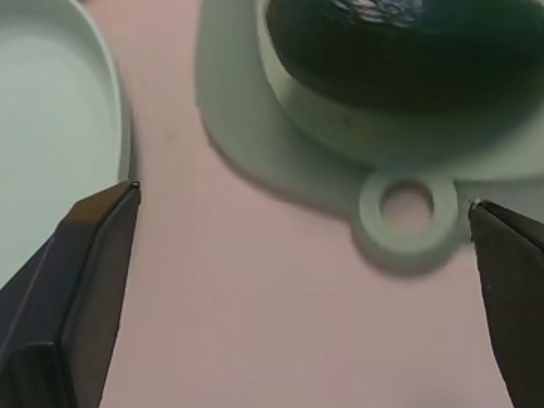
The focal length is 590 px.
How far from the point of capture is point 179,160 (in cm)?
26.6

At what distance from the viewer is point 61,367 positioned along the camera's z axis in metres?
0.082

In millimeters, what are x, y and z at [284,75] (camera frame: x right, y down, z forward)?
(5, -54, 243)

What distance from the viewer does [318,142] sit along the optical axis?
234mm

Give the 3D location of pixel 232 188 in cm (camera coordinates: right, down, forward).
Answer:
(-1.7, -0.7, 25.1)

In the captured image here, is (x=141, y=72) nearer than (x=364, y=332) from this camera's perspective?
No

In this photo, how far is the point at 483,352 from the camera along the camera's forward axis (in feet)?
0.649

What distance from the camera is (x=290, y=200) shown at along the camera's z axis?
23.8cm

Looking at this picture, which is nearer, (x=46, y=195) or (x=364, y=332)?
(x=364, y=332)

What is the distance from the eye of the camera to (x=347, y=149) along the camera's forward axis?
0.227 meters

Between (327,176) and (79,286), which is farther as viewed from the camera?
(327,176)

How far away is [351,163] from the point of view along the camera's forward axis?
22.7 centimetres

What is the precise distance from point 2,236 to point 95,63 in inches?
4.09

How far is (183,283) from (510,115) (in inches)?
5.76

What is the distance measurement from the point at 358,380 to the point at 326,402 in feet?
0.051

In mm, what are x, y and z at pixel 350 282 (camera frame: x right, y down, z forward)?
(29, 29, 222)

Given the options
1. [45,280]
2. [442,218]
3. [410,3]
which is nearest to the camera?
[45,280]

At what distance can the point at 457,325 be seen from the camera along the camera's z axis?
0.203 m

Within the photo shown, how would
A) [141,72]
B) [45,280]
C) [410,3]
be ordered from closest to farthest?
[45,280]
[410,3]
[141,72]

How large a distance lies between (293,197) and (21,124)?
6.37 inches

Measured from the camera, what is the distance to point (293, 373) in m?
0.227

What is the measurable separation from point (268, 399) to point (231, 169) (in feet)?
0.310
